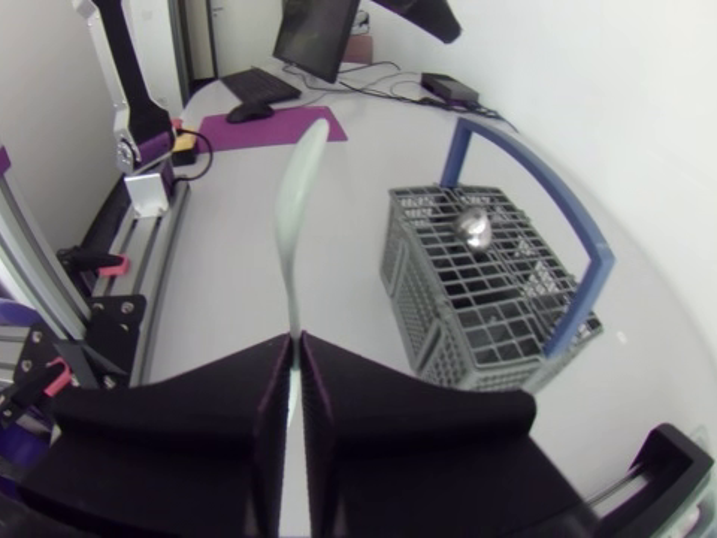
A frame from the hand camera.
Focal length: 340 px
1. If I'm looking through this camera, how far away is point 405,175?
Approximately 62.4 centimeters
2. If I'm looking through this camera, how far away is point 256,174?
Approximately 58.9 centimeters
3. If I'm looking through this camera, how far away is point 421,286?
Approximately 30.2 centimeters
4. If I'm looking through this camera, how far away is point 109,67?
Approximately 27.5 centimeters
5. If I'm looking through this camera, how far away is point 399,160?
Approximately 66.7 centimeters
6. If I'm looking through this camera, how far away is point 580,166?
Approximately 70.5 centimeters
